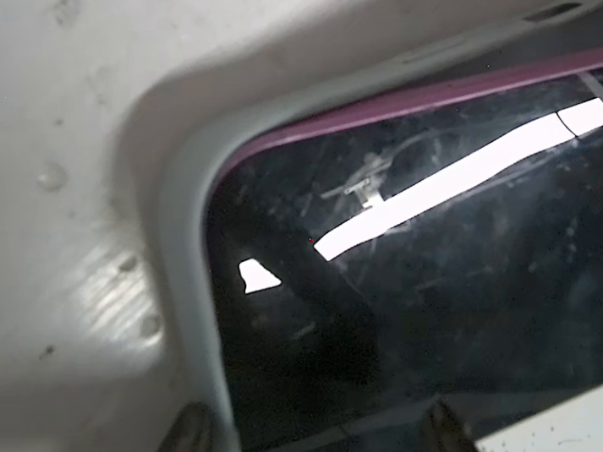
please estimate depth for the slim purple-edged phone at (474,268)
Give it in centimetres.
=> approximately 12 cm
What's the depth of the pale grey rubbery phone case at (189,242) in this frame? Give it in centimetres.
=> approximately 9 cm
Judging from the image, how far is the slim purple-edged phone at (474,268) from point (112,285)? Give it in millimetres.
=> approximately 69 mm
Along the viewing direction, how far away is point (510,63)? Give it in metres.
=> approximately 0.11 m
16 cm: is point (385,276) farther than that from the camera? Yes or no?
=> no
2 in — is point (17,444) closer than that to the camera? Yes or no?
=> no
